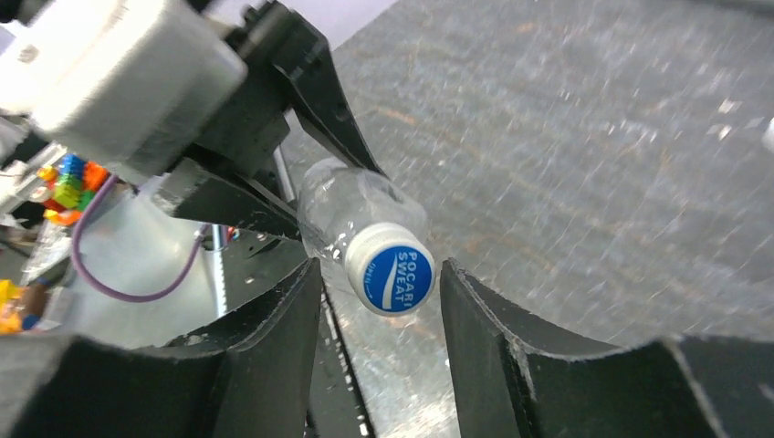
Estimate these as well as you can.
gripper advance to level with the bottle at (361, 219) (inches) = 0.9
